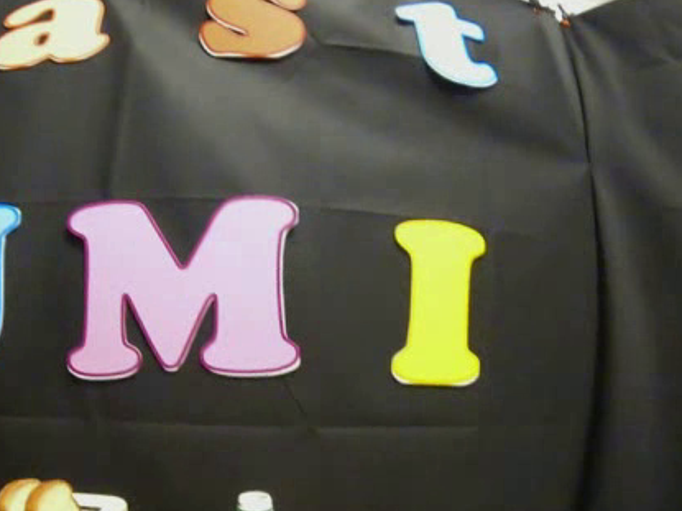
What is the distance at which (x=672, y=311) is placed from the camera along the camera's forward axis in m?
0.839

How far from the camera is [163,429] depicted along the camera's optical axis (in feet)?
2.352

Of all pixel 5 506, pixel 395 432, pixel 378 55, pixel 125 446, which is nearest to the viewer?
pixel 5 506

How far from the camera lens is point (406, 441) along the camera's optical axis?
803 millimetres

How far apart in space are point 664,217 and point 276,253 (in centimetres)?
75.4

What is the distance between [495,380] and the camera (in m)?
0.872

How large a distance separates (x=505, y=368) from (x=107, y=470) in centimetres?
69.5

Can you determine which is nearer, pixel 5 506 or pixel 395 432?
pixel 5 506

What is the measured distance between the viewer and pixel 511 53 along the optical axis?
1.107 meters

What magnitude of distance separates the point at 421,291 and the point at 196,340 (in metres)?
0.378

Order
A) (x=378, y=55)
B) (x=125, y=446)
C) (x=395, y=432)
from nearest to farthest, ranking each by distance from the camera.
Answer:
(x=125, y=446) → (x=395, y=432) → (x=378, y=55)

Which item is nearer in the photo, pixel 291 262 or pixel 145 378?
pixel 145 378

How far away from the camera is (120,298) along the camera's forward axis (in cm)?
75.3

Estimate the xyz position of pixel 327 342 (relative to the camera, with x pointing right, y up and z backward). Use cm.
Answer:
(-2.0, -15.4, -81.5)

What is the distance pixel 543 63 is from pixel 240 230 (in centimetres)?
86.5

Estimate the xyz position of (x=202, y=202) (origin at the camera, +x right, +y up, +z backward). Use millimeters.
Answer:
(-215, 102, -827)

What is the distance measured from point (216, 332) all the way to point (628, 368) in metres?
0.746

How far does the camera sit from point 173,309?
77.0 cm

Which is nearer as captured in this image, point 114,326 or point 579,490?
point 114,326

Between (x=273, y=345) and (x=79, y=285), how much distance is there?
1.056 feet

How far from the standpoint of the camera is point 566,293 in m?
0.960

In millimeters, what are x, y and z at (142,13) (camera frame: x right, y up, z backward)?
(-352, 574, -895)

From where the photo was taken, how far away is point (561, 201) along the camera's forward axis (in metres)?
1.016
